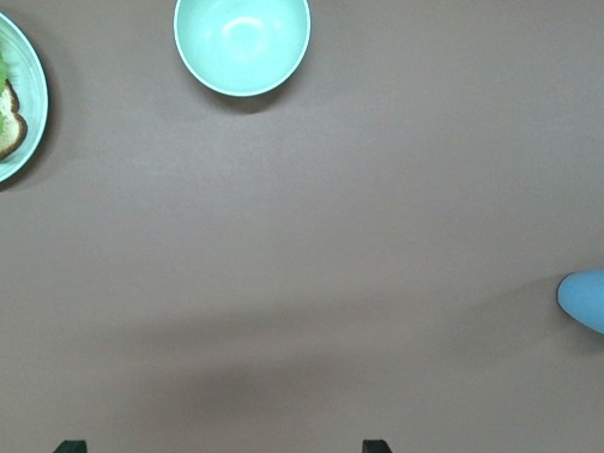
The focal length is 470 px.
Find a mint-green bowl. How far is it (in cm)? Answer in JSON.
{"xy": [242, 32], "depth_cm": 48.9}
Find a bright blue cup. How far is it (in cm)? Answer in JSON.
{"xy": [596, 296], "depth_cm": 48.2}
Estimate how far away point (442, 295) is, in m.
0.544
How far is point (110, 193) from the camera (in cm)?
51.6
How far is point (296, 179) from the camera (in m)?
0.519
